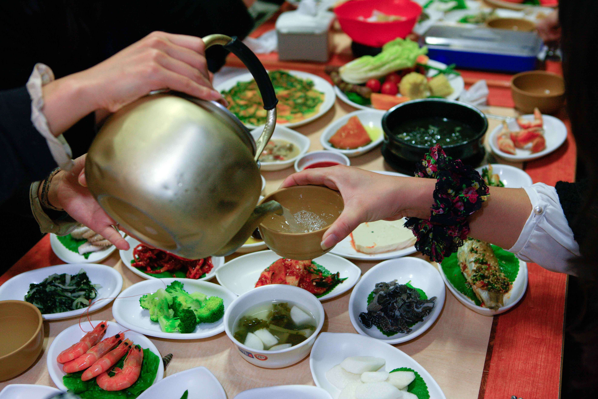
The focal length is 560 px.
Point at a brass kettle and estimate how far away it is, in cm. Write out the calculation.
Position in the image: (183, 167)
Edge pixels: (122, 227), (271, 83)
Size in the image = sqrt((271 - 122)**2 + (227 - 83)**2) = 207 px
Real size ~ 19.8 cm
Distance = focal length * real size / size in the image = 560 * 19.8 / 207 = 53.6 cm
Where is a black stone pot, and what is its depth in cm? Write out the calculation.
Position in the image: (426, 110)
Edge pixels: (384, 137), (487, 125)
Size in the image = sqrt((487 - 384)**2 + (137 - 125)**2) = 104 px
Real size ~ 18.6 cm
Distance = focal length * real size / size in the image = 560 * 18.6 / 104 = 100.2 cm
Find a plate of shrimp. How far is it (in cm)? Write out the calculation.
Position in the image: (100, 355)
Edge pixels: (48, 353), (161, 356)
Size in the image = sqrt((161 - 48)**2 + (356 - 353)**2) = 113 px
Real size ~ 14.5 cm
Distance = focal length * real size / size in the image = 560 * 14.5 / 113 = 71.9 cm
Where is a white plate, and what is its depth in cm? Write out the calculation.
Position in the image: (261, 259)
Edge pixels: (216, 271), (360, 273)
Size in the image = sqrt((360 - 216)**2 + (273 - 271)**2) = 144 px
Real size ~ 21.8 cm
Distance = focal length * real size / size in the image = 560 * 21.8 / 144 = 84.8 cm
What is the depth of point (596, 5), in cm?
48.7
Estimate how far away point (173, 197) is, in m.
0.52
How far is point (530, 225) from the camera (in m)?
0.75
